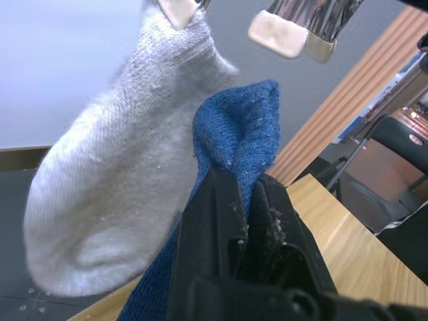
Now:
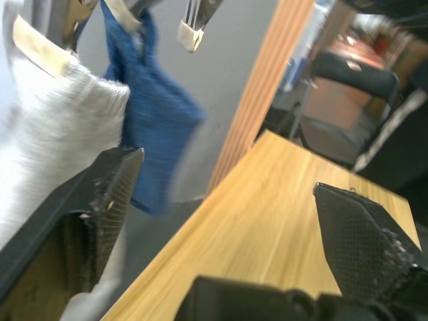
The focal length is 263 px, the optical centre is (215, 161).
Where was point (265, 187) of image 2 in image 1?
hidden
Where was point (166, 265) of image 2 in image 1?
hidden
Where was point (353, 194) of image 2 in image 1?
on the gripper
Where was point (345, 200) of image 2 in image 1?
on the gripper
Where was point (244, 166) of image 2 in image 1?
hidden
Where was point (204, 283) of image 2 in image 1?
on the gripper
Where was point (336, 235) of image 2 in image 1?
on the gripper
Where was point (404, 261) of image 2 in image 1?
on the gripper
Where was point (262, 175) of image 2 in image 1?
hidden
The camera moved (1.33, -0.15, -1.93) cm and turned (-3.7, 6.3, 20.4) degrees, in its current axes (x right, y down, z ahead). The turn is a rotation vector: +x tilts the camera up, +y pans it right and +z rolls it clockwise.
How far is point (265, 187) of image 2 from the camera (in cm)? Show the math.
Same point in image 1: hidden, so can't triangulate
Estimated depth ≈ 37.7 cm
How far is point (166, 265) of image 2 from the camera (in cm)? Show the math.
Same point in image 1: hidden, so can't triangulate
Estimated depth ≈ 26.3 cm
